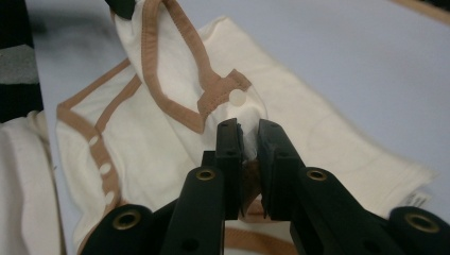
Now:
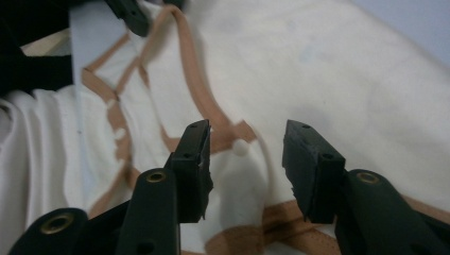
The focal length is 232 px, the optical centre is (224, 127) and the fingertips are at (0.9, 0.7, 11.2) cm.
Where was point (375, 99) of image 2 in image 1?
[311, 141]
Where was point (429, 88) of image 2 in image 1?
[342, 135]
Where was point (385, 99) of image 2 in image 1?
[318, 141]
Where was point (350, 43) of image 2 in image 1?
[293, 100]
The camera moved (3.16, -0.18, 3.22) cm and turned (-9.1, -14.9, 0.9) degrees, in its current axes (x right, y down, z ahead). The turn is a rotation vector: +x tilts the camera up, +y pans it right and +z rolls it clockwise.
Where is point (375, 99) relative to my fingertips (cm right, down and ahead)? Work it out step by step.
Same point in image 1: (311, 141)
Lens distortion: small
Without the rotation = (311, 141) rotated by (9.1, 14.9, -0.9) degrees = (390, 101)
Parallax in x = 390 - 375 = 15 px
Pixels from centre = 390 - 224 = 166 px
Depth = (focal length × move right - pixels from centre × move ahead) / parallax = (232 × 3.16 - 166 × 3.22) / 15 = (733.12 - 534.52) / 15 = 198.6 / 15 = 13.2 cm
Right of the camera = (x - centre x) × depth / focal length = (375 - 224) × 13.2 / 232 = 8.6 cm
Down from the camera = (y - centre y) × depth / focal length = (99 - 127) × 13.2 / 232 = -1.6 cm
From the fingertips = (right, down, depth) - fingertips = (8.6, -1.6, 13.2) - (0.9, 0.7, 11.2) = (7.7, -2.3, 2.0) cm
If I closed now, would that point be between the fingertips? no
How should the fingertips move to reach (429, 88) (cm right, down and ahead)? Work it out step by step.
Same point in image 1: (342, 135)
Lens distortion: small
Without the rotation = (342, 135) rotated by (9.1, 14.9, -0.9) degrees = (433, 93)
Parallax in y = 93 - 88 = 5 px, too small to triangulate
Depth ≈ 13.4 cm
Right of the camera ≈ 12.0 cm
Down from the camera ≈ -2.2 cm
From the fingertips = (right, down, depth) - fingertips = (12.0, -2.2, 13.4) - (0.9, 0.7, 11.2) = (11.1, -2.9, 2.2) cm
If I closed now, would that point be between the fingertips? no
